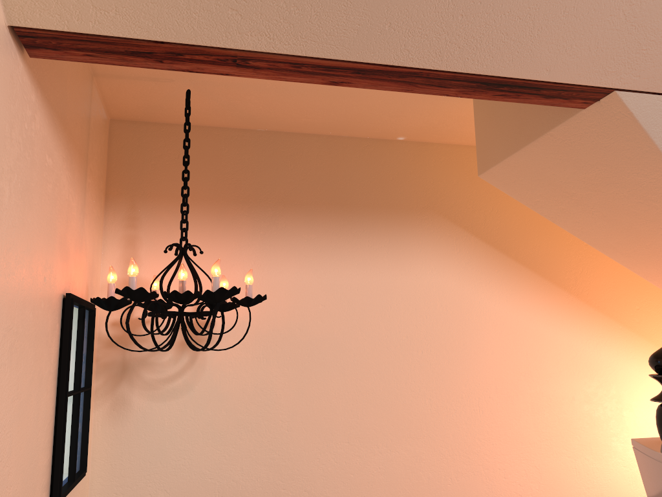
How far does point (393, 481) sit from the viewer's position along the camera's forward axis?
262 centimetres

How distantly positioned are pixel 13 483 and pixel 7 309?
432mm

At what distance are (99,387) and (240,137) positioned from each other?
1.28m

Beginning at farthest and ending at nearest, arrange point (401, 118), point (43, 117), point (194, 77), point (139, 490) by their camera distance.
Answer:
point (401, 118) > point (139, 490) > point (194, 77) > point (43, 117)

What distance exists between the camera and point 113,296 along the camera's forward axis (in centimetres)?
204

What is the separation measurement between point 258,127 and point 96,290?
1.05 metres

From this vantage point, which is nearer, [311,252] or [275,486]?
[275,486]

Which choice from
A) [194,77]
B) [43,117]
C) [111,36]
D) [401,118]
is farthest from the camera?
[401,118]

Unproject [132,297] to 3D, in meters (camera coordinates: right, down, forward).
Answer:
(-0.64, 0.08, 1.86)

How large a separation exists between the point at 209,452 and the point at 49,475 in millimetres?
834

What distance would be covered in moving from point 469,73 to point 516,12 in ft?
0.59

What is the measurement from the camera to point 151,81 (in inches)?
88.8

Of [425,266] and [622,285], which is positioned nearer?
[425,266]

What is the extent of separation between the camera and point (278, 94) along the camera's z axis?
2383mm

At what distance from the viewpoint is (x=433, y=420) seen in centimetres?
270

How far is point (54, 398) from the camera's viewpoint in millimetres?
1735

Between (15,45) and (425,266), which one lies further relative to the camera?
(425,266)

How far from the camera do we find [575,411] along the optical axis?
9.39 ft

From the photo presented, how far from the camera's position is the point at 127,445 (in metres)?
2.39

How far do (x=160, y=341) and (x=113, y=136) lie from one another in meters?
0.95

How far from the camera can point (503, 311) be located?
2856mm

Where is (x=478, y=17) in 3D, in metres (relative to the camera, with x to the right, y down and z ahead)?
(0.35, -0.61, 1.37)

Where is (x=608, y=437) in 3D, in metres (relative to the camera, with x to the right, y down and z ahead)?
(1.40, 0.84, 2.88)
